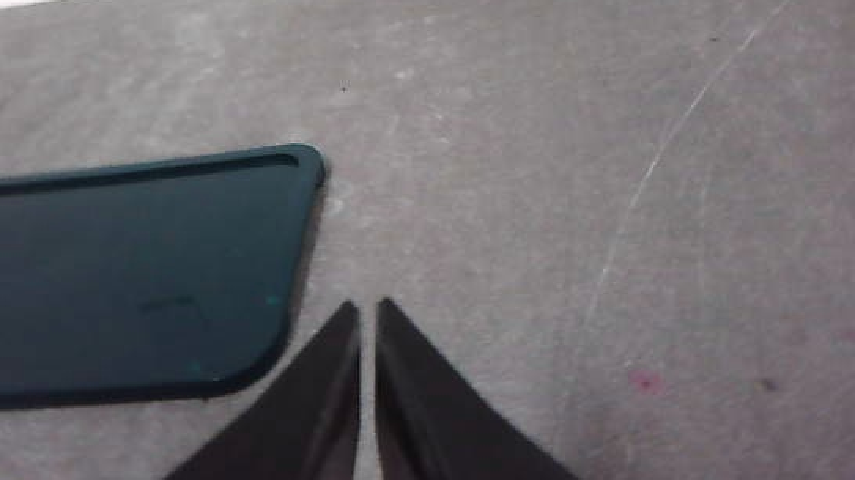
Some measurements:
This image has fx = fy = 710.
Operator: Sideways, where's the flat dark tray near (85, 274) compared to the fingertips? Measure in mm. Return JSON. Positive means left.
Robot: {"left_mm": 135}
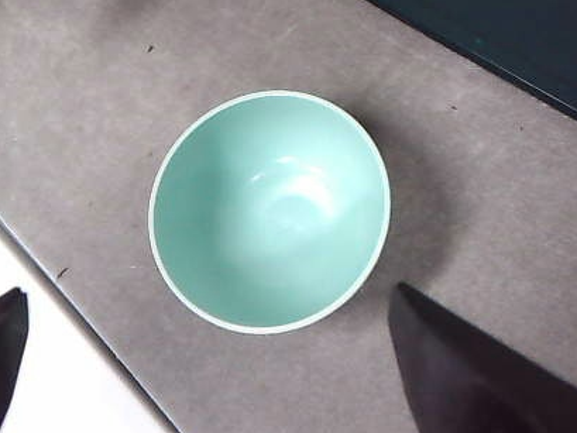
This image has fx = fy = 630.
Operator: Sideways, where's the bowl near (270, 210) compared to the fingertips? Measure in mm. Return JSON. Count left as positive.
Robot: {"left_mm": -34}
